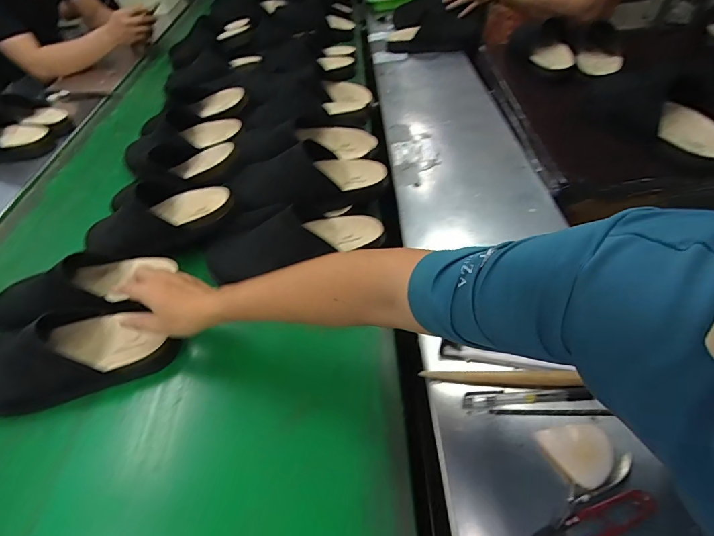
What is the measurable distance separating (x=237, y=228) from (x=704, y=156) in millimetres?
709

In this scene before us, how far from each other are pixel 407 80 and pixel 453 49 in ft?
0.636

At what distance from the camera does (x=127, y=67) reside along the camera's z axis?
1359 millimetres

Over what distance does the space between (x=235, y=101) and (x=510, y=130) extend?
1.887 ft

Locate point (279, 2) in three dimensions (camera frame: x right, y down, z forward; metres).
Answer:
(-0.262, -0.896, 1.291)

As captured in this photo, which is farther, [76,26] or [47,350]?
[76,26]

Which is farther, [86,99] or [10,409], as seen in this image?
[86,99]

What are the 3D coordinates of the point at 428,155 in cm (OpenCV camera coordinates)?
(13.9, -21.9, 74.6)

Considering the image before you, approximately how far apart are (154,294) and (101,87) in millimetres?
1082

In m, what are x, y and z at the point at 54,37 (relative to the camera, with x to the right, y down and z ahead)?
(-0.998, -0.761, 1.261)

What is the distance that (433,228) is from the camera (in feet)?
2.070

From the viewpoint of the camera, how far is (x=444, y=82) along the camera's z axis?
0.922 meters

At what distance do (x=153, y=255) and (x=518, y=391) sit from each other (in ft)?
1.782

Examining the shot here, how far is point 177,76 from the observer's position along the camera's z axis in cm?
103.7

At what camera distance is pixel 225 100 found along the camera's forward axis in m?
0.848

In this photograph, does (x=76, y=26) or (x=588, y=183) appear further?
(x=76, y=26)

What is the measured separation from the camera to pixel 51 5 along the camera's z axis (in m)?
1.403

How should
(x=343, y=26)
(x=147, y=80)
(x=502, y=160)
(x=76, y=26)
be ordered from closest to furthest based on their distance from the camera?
(x=502, y=160) < (x=147, y=80) < (x=343, y=26) < (x=76, y=26)

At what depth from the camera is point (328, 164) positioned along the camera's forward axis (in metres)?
0.660

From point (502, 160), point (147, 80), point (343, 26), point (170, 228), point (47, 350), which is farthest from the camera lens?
point (343, 26)

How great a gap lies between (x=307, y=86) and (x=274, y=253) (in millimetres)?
404

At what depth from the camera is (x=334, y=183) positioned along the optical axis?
0.628 metres

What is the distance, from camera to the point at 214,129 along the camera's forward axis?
790mm
